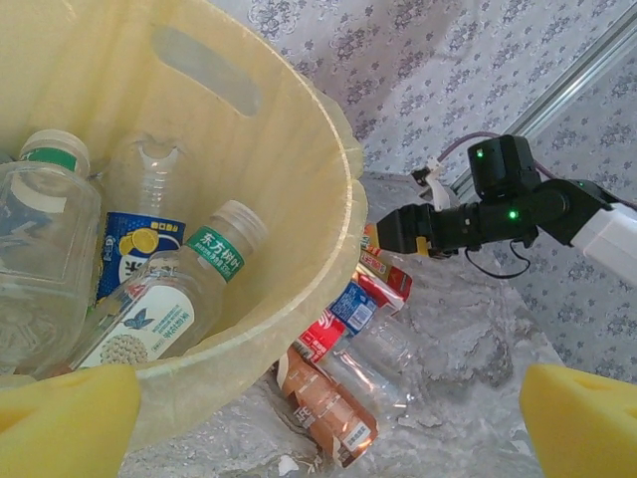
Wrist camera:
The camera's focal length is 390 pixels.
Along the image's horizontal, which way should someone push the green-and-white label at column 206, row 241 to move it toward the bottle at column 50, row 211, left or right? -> Left
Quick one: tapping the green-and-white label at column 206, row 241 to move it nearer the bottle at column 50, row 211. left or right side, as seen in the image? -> Right
